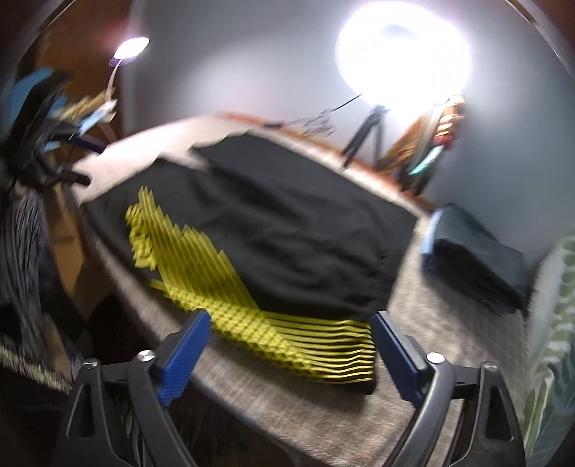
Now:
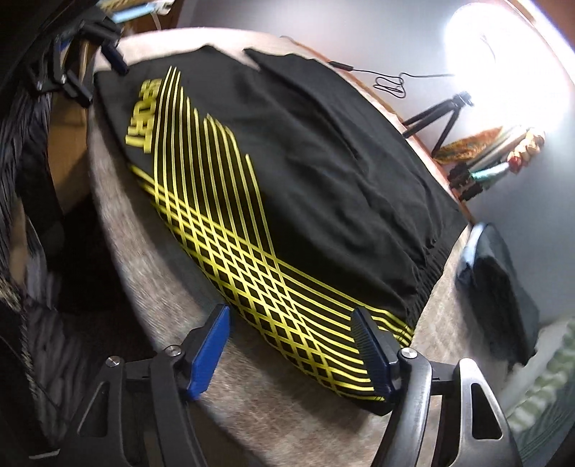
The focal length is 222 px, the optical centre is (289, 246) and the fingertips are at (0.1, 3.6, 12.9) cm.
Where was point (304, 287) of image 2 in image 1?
[283, 322]
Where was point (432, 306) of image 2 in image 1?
[399, 302]
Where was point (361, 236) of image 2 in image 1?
[315, 276]
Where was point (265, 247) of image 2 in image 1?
[251, 305]
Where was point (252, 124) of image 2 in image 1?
[215, 224]
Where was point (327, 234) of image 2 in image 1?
[288, 284]
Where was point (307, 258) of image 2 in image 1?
[278, 305]
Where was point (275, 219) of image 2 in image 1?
[250, 287]
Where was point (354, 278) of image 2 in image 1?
[315, 308]
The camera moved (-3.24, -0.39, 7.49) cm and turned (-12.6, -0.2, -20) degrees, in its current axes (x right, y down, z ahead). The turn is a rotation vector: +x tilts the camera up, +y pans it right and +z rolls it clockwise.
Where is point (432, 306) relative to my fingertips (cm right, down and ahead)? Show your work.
Match in image 1: (399, 302)
Lens distortion: too large to triangulate
Depth ≈ 19.6 cm
Right of the camera ≈ 15.4 cm
Down from the camera ≈ 6.5 cm
Offset = (right, down, depth) − fingertips = (15.4, 6.5, 19.6) − (0.1, 3.6, 12.9) = (15.3, 2.9, 6.7) cm
Is that point where the fingertips would close? no
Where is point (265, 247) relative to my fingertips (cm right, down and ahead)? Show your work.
Match in image 1: (251, 305)
Lens distortion: too large to triangulate
Depth ≈ 13.6 cm
Right of the camera = (x − centre x) × depth / focal length = (265 − 289) × 13.6 / 222 = -1.5 cm
Down from the camera = (y − centre y) × depth / focal length = (247 − 246) × 13.6 / 222 = 0.1 cm
Offset = (right, down, depth) − fingertips = (-1.5, 0.1, 13.6) − (0.1, 3.6, 12.9) = (-1.6, -3.5, 0.7) cm
Is that point where the fingertips would close? no
